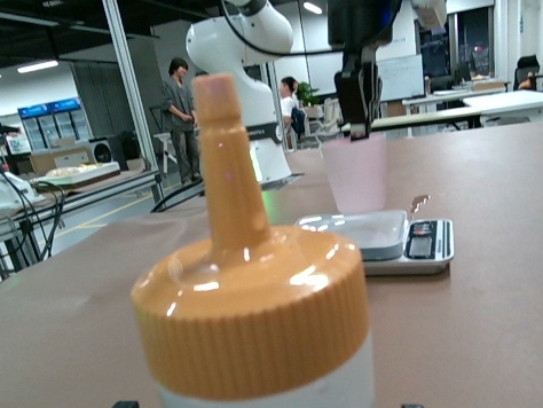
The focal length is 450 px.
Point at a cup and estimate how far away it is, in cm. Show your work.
Pixel: (356, 173)
Endpoints: (352, 142), (370, 211)
Size in the image = √((370 − 352)² + (211 − 142)²) = 71 px
Real size ≈ 9.2 cm
Distance = focal length × real size ÷ size in the image = 450 × 9.2 ÷ 71 = 58.3 cm
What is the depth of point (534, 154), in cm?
101.5
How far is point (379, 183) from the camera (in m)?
0.556
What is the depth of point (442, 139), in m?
1.492
